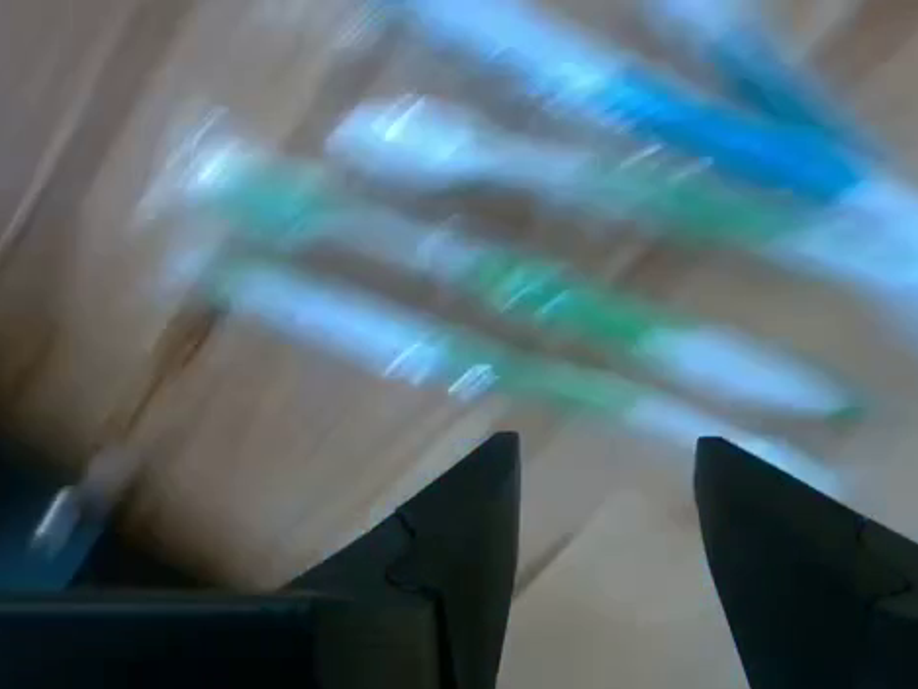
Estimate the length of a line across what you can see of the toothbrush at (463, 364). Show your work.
Actual span ≈ 19.3 cm
Endpoints: (208, 278), (836, 490)
Span in pixels = √((836 − 208)² + (490 − 278)²) = 663 px
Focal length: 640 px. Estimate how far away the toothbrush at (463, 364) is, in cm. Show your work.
Depth = focal length × actual span / span in pixels = 640 × 19.3 / 663 = 18.6 cm
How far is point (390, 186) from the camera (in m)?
0.159
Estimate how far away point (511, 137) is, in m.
0.155
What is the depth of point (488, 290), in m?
0.168
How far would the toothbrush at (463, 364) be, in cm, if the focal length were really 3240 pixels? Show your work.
Depth = focal length × actual span / span in pixels = 3240 × 19.3 / 663 = 94.3 cm
